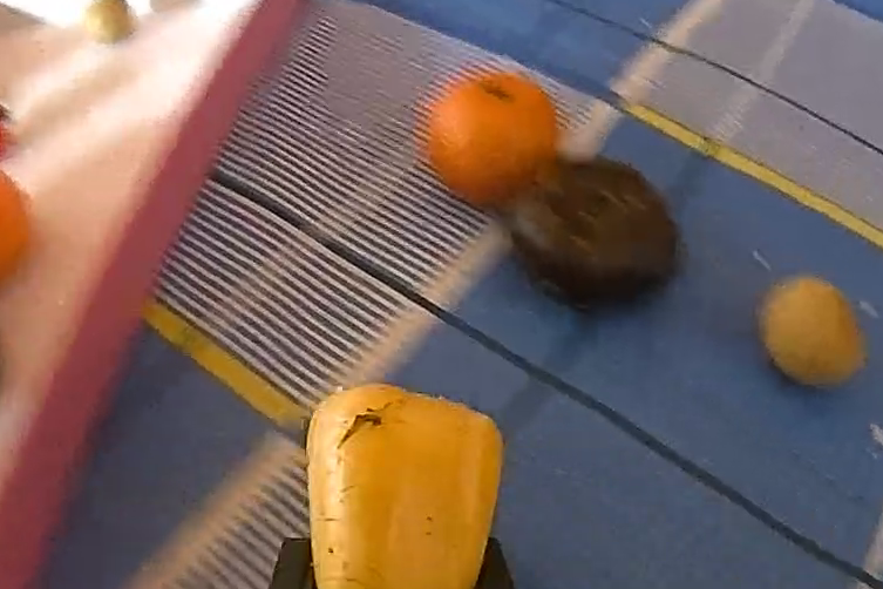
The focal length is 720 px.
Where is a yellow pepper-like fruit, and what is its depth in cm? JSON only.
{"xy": [400, 471], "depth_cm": 10.4}
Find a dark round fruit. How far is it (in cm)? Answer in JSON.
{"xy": [595, 232], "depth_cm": 17.4}
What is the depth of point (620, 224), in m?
0.175
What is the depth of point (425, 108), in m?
0.235
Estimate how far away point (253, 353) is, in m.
0.186
